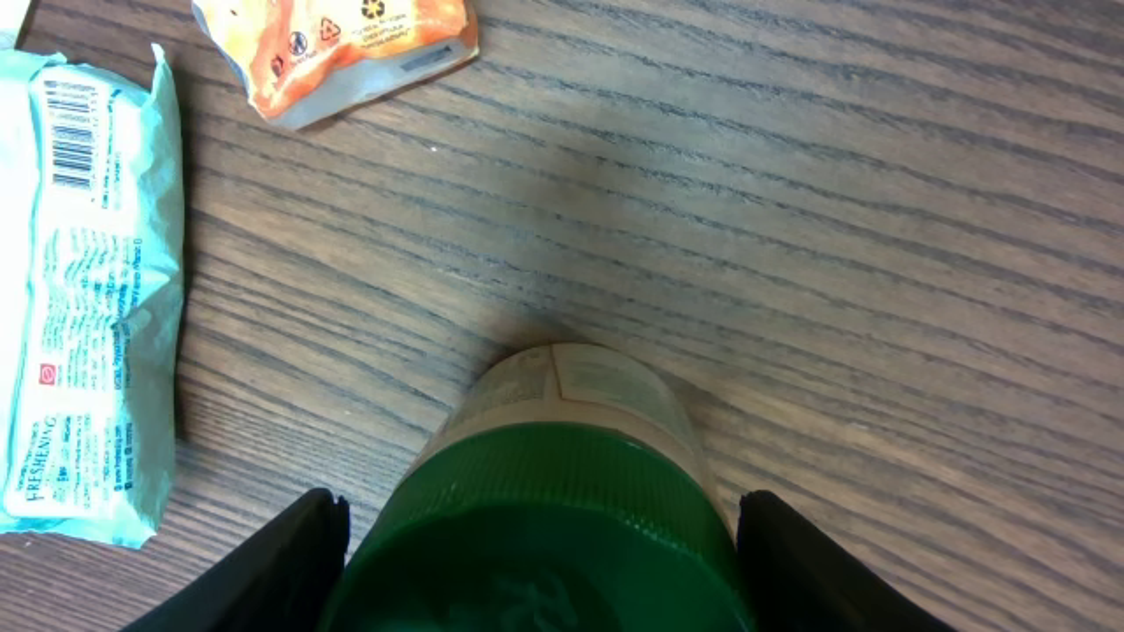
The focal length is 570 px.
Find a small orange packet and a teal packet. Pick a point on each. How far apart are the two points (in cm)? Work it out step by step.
Small orange packet: at (322, 53), depth: about 11.6 cm
Teal packet: at (92, 169), depth: about 13.1 cm
Gap across the image: about 6.3 cm
Depth gap = 13.1 - 11.6 = 1.5 cm
Distance = sqrt(gap across the image^2 + depth gap^2) = sqrt(6.3^2 + 1.5^2) = 6.5 cm
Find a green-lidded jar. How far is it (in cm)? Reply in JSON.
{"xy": [552, 532], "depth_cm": 6.8}
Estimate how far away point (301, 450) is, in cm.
16.4
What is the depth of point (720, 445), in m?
0.159
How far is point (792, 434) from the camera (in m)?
0.158
